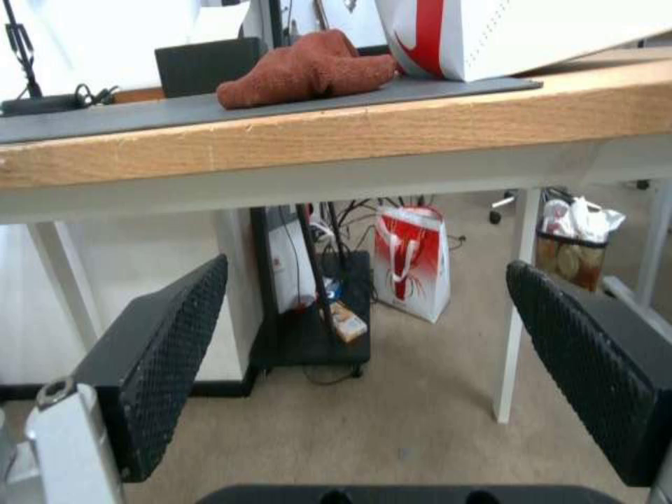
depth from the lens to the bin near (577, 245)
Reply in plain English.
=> It's roughly 1261 mm from the lens.
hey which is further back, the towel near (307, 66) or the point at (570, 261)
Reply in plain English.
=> The point at (570, 261) is the more distant one.
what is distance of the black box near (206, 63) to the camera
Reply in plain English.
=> That's 767 mm.
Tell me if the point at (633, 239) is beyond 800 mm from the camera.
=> Yes.
